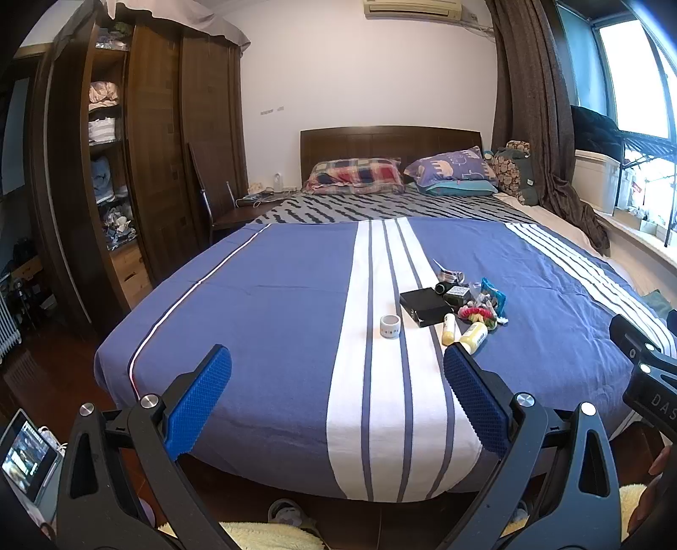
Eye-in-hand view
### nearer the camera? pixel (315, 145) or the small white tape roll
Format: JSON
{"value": "small white tape roll"}

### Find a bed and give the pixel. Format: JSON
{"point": [271, 305]}

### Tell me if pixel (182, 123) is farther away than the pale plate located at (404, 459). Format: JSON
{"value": null}

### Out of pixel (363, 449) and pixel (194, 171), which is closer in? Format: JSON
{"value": "pixel (363, 449)"}

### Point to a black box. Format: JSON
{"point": [425, 306]}

